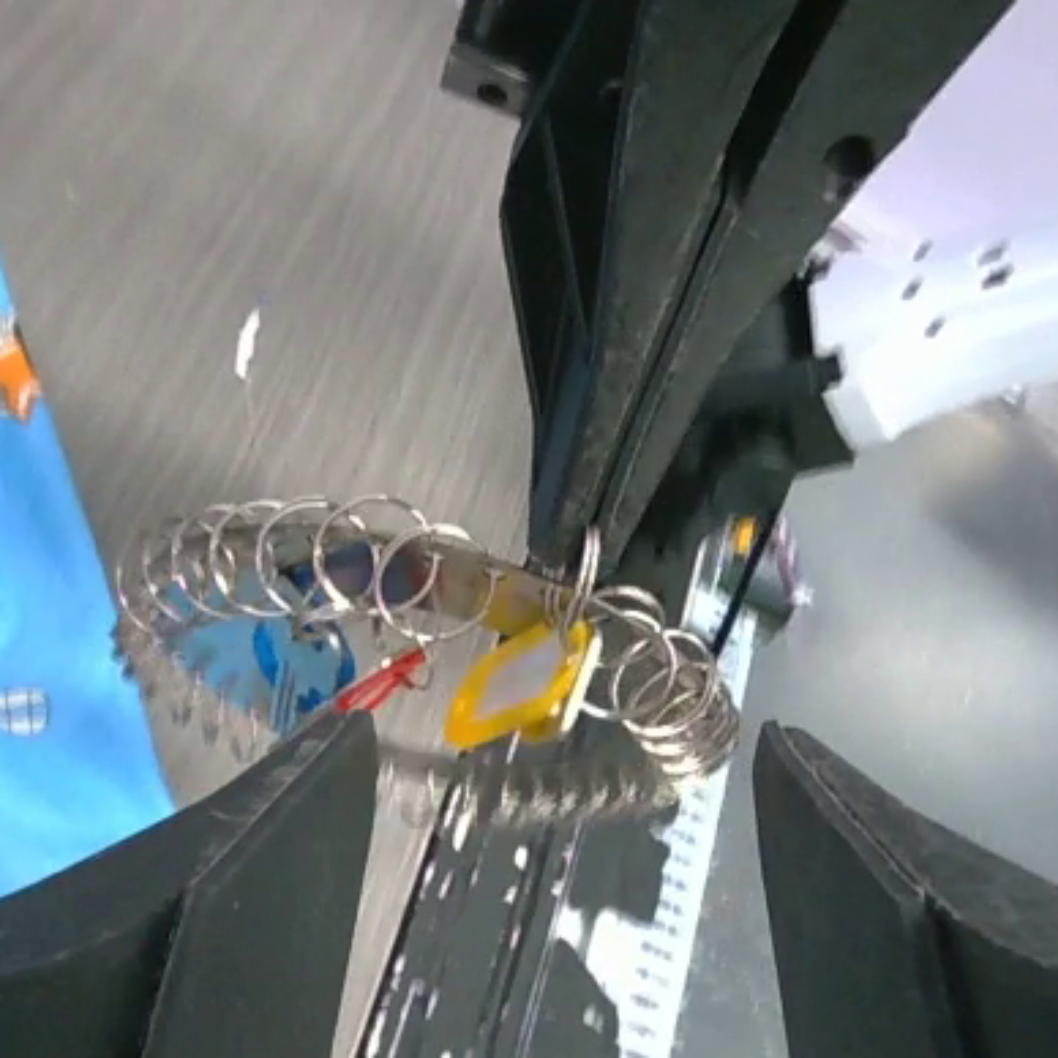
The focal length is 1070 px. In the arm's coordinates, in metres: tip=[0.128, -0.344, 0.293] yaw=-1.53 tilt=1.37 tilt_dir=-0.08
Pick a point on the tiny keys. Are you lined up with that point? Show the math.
Tiny keys: at (516, 688)
Spot straight below the gripper: (176, 971)
Error right in the image ~ 0.014 m
Error up in the image ~ 0.025 m
Image right, in the arm's axes = (cos(yaw), sin(yaw)) = (cos(-1.53), sin(-1.53)) = (0.041, -0.999)
Image up, in the arm's axes = (-sin(yaw), cos(yaw)) = (0.999, 0.041)
Move = error right * image right + error up * image up = 0.014 * (0.041, -0.999) + 0.025 * (0.999, 0.041) = (0.026, -0.013) m
Target = tip + move = (0.128, -0.344) + (0.026, -0.013) = (0.154, -0.357) m
Distance to move = sqrt(0.026**2 + (-0.013)**2) = 0.029 m
Lined up (within 0.02 m)? 0.029 >= 0.02, so no
